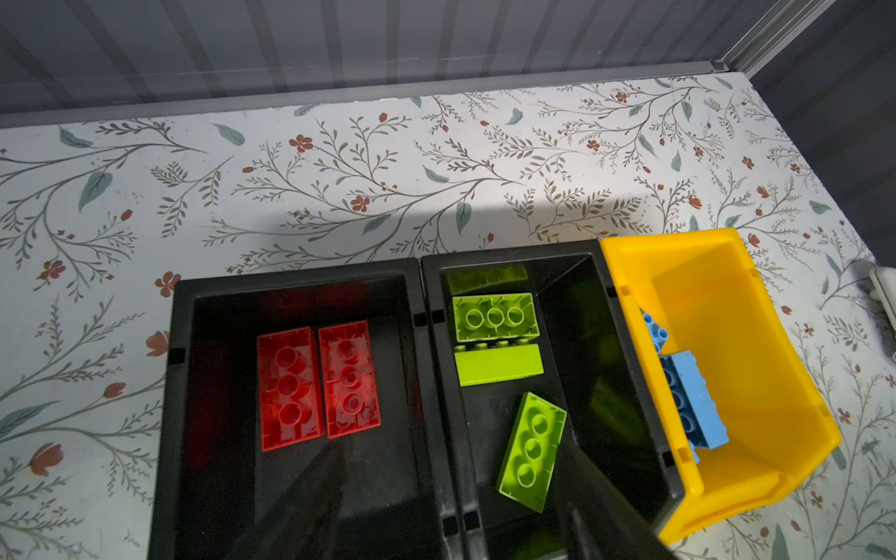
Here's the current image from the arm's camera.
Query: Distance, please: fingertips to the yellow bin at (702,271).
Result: It's 25.3 centimetres.
